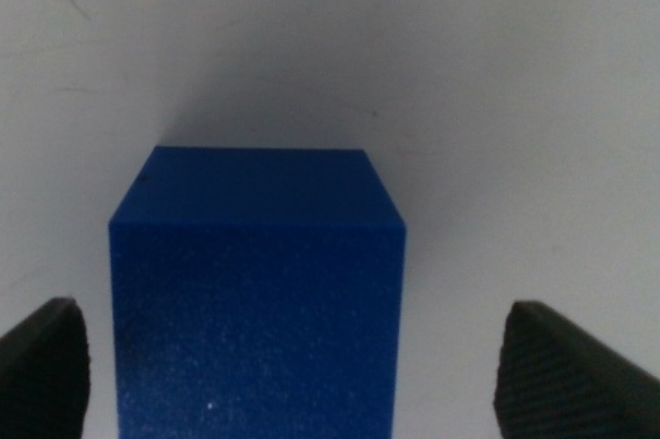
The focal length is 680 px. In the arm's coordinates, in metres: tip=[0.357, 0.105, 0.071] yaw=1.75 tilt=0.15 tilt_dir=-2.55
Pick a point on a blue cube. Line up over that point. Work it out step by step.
Blue cube: at (255, 231)
Where the gripper would land: (296, 336)
Error right in the image ≈ -0.008 m
Error up in the image ≈ 0.020 m
Image right, in the arm's axes = (cos(yaw), sin(yaw)) = (cos(1.75), sin(1.75)) = (-0.178, 0.984)
Image up, in the arm's axes = (-sin(yaw), cos(yaw)) = (-0.984, -0.178)
Move = error right · image right + error up · image up = -0.008 · (-0.178, 0.984) + 0.020 · (-0.984, -0.178) = (-0.018, -0.011) m
New position = tip + move = (0.357, 0.105) + (-0.018, -0.011) = (0.339, 0.094) m
Distance to move = √((-0.018)² + (-0.011)²) = 0.021 m
Lined up to begin with (within 0.02 m)? 0.021 ≥ 0.02, so no
